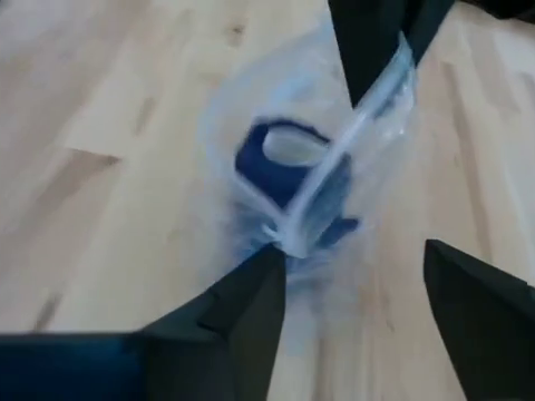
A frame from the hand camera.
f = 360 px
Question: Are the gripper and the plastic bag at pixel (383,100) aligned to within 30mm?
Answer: no

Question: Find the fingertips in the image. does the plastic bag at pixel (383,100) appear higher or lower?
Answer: higher

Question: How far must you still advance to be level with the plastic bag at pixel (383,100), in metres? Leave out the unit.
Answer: 0.032

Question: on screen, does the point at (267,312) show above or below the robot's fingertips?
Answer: below

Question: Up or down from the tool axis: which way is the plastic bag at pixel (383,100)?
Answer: up

